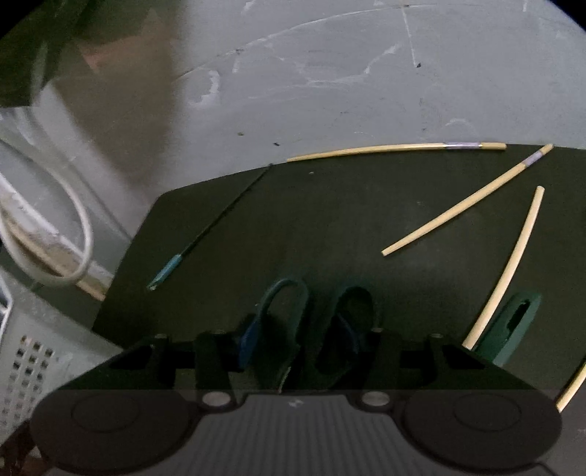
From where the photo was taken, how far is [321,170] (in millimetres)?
268

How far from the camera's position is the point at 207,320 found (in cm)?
21.0

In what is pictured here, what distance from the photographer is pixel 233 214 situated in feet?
0.92

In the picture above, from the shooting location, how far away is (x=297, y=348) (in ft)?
0.49

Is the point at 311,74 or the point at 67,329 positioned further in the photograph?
the point at 311,74

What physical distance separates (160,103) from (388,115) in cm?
24.5

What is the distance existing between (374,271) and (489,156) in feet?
0.55

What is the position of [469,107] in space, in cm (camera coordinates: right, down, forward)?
(16.1, -13.4, 18.8)

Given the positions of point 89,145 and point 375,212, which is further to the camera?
point 89,145

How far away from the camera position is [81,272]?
0.37 meters

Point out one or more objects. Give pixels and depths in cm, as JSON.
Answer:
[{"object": "black mat", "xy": [330, 220], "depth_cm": 22.6}, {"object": "green handle", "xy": [513, 322], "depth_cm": 12.0}]

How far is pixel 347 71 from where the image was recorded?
0.20m

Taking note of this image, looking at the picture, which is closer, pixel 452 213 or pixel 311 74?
pixel 452 213

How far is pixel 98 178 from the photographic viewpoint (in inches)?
14.80

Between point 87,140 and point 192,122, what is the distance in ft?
0.68

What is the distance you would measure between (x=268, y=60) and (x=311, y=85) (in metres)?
0.05

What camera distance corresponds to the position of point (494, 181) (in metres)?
0.18

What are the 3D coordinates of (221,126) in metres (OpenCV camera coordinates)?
(-0.083, -0.138, 0.269)
